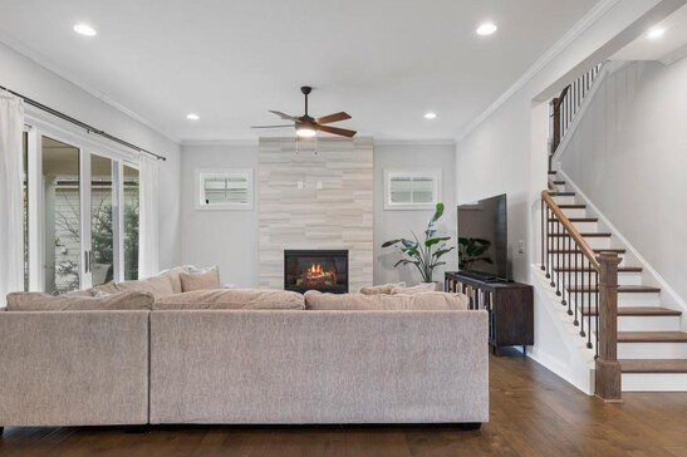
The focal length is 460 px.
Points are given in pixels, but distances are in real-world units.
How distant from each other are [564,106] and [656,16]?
3.67 metres

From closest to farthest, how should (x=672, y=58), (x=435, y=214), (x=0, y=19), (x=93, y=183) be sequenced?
(x=0, y=19) < (x=672, y=58) < (x=93, y=183) < (x=435, y=214)

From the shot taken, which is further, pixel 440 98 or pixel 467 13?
pixel 440 98

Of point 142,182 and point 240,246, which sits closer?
point 142,182

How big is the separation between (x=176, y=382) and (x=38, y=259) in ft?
8.09

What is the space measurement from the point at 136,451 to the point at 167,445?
163mm

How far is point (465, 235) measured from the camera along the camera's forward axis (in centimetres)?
569

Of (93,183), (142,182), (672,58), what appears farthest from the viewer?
(142,182)

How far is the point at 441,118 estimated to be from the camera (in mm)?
6390

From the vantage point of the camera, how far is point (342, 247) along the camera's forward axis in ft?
24.0

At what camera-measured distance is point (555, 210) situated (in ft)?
13.8

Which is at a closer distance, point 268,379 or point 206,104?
point 268,379

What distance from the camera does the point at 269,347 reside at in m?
2.77

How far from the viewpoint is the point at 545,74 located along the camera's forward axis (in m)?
4.28

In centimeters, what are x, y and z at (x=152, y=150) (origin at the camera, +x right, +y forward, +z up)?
(-276, 678, 113)

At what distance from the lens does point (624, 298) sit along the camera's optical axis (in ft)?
14.3

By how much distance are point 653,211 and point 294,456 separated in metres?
4.05

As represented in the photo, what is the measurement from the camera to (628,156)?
480 centimetres

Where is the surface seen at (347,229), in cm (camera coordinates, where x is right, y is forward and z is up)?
(6, 733, -1)

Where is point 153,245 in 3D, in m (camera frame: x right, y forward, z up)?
(-2.61, 6.44, -0.24)

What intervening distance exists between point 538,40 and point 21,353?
4340 millimetres

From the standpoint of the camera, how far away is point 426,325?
9.12 ft

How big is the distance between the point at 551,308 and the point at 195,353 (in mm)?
3086
